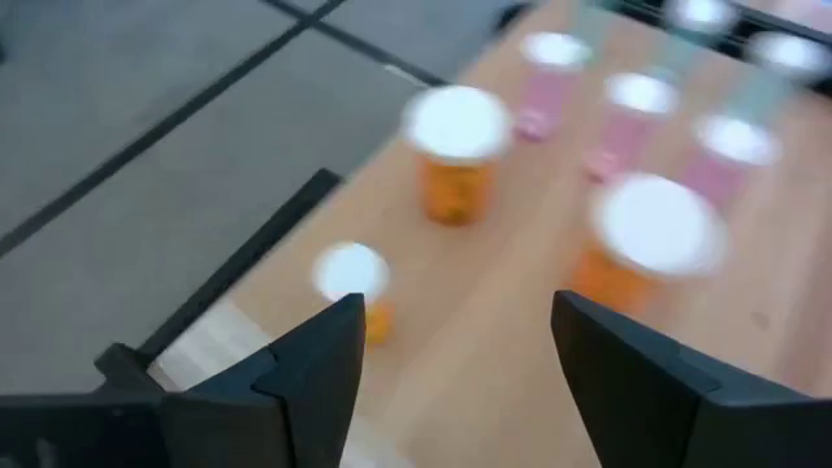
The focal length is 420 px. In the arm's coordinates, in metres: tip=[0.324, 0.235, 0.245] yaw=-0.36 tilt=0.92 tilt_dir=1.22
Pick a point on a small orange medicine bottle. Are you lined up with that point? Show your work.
Small orange medicine bottle: at (351, 272)
Spot straight below the gripper: (446, 397)
Error right in the picture ≈ -0.037 m
Error up in the picture ≈ 0.034 m
Picture right, in the arm's axes = (cos(yaw), sin(yaw)) = (cos(-0.36), sin(-0.36)) = (0.936, -0.352)
Picture up, in the arm's axes = (-sin(yaw), cos(yaw)) = (0.352, 0.936)
Move = error right × picture right + error up × picture up = -0.037 × (0.936, -0.352) + 0.034 × (0.352, 0.936) = (-0.023, 0.045) m
New position = tip + move = (0.324, 0.235) + (-0.023, 0.045) = (0.301, 0.280) m
Length of the move = √((-0.023)² + 0.045²) = 0.051 m
Lined up (within 0.02 m)? 0.051 ≥ 0.02, so no
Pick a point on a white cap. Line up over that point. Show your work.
White cap: at (458, 121)
Spot straight below the gripper: (446, 397)
Error right in the picture ≈ 0.007 m
Error up in the picture ≈ 0.109 m
Picture right, in the arm's axes = (cos(yaw), sin(yaw)) = (cos(-0.36), sin(-0.36)) = (0.936, -0.352)
Picture up, in the arm's axes = (-sin(yaw), cos(yaw)) = (0.352, 0.936)
Move = error right × picture right + error up × picture up = 0.007 × (0.936, -0.352) + 0.109 × (0.352, 0.936) = (0.045, 0.100) m
New position = tip + move = (0.324, 0.235) + (0.045, 0.100) = (0.369, 0.335) m
Length of the move = √(0.045² + 0.100²) = 0.110 m
Lined up before moving (within 0.02 m)? 0.110 ≥ 0.02, so no
